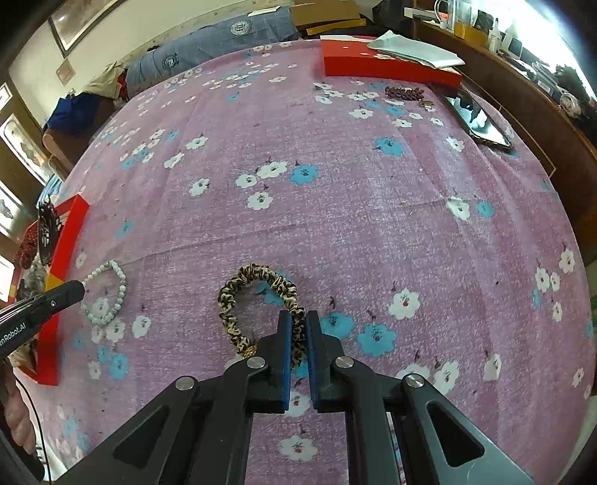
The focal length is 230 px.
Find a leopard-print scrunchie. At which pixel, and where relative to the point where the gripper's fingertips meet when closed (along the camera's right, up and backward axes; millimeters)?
(246, 295), offset (-32, 12, -13)

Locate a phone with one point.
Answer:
(481, 119)

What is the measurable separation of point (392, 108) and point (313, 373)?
0.281 metres

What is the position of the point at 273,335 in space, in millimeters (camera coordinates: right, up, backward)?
(-9, -34, -96)

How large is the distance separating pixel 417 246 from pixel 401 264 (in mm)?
19

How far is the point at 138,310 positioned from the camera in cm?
14.7

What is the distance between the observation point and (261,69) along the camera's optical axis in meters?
0.321

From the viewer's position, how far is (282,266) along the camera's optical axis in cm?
14.7

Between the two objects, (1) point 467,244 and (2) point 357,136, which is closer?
(1) point 467,244

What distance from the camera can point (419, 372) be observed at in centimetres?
10.7

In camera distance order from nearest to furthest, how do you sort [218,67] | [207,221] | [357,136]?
[207,221] → [357,136] → [218,67]

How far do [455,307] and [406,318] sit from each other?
3.7cm

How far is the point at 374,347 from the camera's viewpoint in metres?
0.118

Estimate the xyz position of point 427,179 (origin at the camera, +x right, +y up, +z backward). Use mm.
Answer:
(111, 65, -161)

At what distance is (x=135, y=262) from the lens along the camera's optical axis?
0.168m

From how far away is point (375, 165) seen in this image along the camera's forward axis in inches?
6.88

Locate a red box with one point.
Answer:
(388, 63)

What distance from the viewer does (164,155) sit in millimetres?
234

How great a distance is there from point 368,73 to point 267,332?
14.60 inches

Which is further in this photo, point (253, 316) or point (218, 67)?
point (218, 67)
